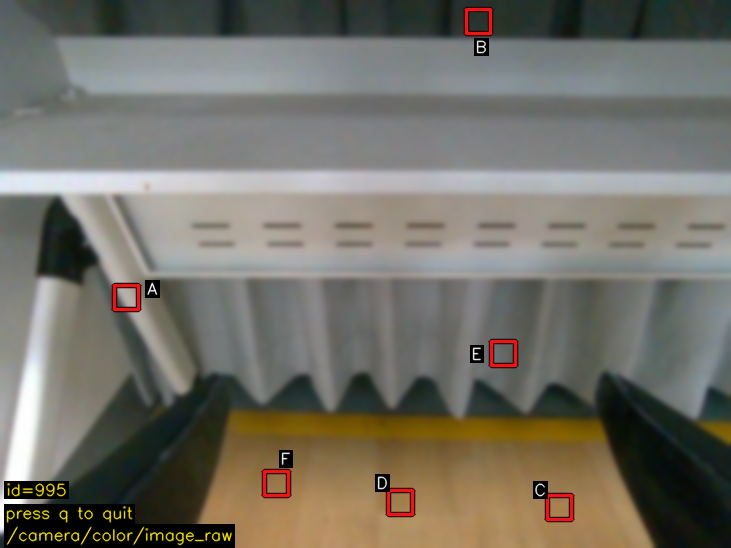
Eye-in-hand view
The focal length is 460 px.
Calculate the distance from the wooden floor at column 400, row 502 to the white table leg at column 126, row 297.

Best guess: 19.1 in.

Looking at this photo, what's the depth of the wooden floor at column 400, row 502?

About 27.0 in.

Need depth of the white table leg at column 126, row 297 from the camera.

The white table leg at column 126, row 297 sits about 21.7 in away.

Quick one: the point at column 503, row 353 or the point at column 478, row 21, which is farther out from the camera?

The point at column 503, row 353 is the more distant one.

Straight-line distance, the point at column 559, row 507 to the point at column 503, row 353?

Straight line: 9.6 in.

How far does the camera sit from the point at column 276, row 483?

It's about 28.2 in away.

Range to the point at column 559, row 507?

About 26.4 in.

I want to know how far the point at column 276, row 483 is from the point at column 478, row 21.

The distance is about 27.5 in.

